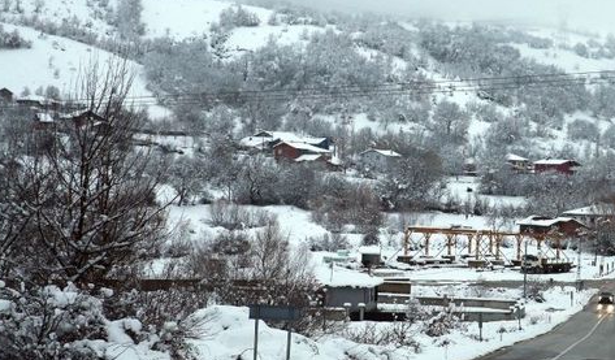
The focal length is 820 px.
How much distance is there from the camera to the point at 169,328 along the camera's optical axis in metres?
14.8

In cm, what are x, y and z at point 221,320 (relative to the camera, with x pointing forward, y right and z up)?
(2097, -220, -361)

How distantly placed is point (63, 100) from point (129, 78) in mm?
2970

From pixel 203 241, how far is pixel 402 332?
32.6 m

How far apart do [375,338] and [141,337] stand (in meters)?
17.3

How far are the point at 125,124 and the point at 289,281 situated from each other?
19.0m

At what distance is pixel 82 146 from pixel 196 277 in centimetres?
2081

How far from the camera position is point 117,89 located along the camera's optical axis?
639 inches

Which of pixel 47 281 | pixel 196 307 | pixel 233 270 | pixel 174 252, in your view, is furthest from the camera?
pixel 233 270

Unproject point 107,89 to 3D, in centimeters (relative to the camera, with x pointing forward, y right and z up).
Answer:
(1609, -392, 178)

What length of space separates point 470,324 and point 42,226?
38030mm

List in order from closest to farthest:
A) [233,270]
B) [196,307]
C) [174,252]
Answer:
1. [196,307]
2. [174,252]
3. [233,270]

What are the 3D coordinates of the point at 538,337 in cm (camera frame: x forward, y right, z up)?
(4909, 1398, -950)

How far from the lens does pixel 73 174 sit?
16021 millimetres

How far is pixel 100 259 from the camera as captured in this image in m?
15.3

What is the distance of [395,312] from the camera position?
48.5 m

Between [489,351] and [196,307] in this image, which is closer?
[196,307]

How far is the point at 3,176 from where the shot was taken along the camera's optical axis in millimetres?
16756

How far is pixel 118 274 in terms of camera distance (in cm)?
1632

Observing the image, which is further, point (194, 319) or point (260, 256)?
point (260, 256)

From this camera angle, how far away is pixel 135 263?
16.7m

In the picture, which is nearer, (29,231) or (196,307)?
(29,231)

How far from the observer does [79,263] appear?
51.0ft
